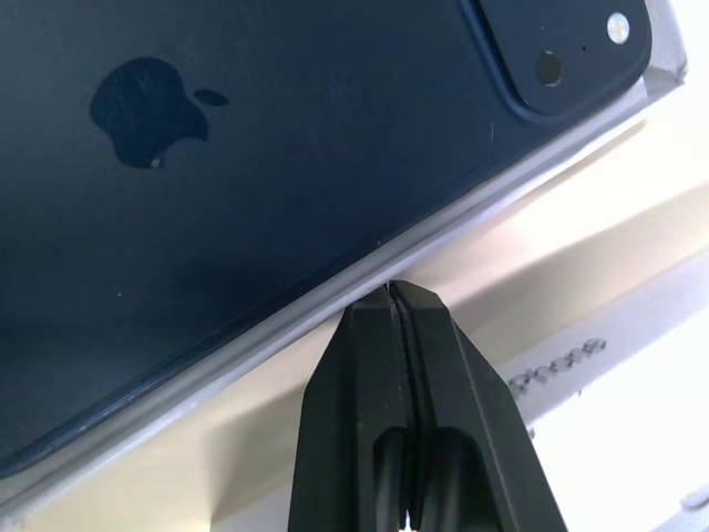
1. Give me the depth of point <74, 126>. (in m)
It's about 0.073 metres away.
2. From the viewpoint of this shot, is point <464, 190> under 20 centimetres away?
Yes.
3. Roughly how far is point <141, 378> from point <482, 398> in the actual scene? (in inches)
Just about 2.3 inches.
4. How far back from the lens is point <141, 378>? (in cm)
Approximately 7.9 centimetres.
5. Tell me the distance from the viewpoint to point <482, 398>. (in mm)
About 64 millimetres from the camera.
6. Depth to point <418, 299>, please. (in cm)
Close to 7.7 centimetres.
